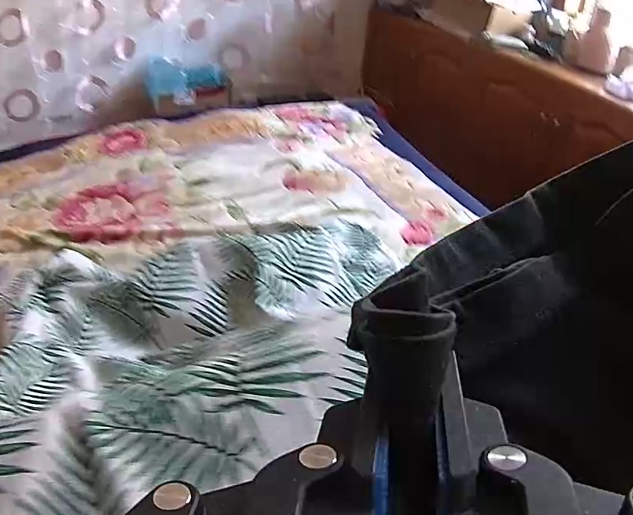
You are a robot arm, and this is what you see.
further back: point (368, 104) or point (611, 112) = point (368, 104)
point (329, 28) z distance from camera = 6 feet
measured distance point (329, 28) to point (368, 104) = 2 feet
lens-to-point (286, 126) distance = 4 feet
distance from camera to point (226, 48) = 6 feet
